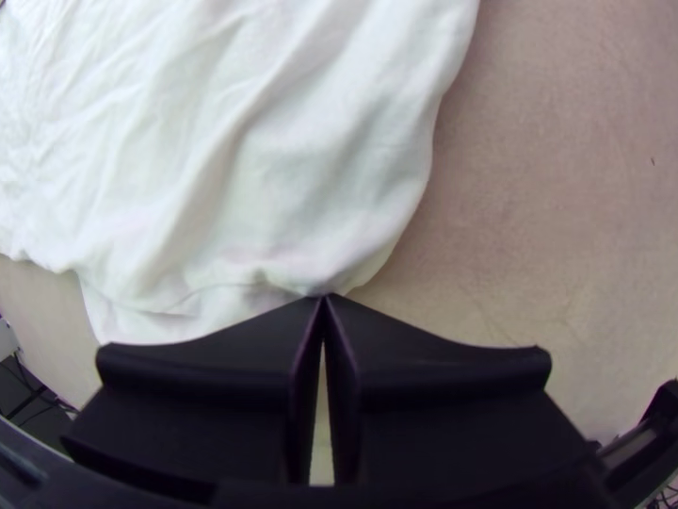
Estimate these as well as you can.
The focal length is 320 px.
Relative to the spot at [411, 393], the spot at [244, 40] is further back by 0.046 metres.
Relative to the spot at [574, 197], the spot at [553, 354] is further back by 0.026 metres.
Relative to the spot at [245, 169], the spot at [409, 307] is further back by 0.027 metres.
The distance from the camera to the spot at [151, 57] is 0.096 metres.
